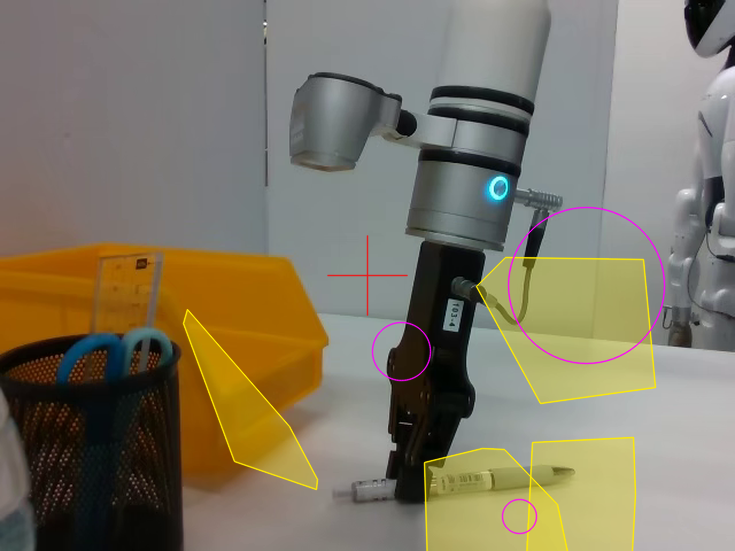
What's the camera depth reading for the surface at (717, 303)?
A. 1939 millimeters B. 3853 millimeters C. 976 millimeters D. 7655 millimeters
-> A.
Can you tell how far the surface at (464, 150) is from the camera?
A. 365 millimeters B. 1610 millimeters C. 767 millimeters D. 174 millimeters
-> A.
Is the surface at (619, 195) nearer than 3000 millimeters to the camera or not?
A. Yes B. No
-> A.
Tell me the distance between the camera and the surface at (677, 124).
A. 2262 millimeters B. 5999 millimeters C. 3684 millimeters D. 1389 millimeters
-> A.
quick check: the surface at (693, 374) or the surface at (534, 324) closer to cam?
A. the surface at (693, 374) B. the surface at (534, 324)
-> A.
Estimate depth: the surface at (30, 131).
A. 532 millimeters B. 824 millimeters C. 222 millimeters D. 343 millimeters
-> A.
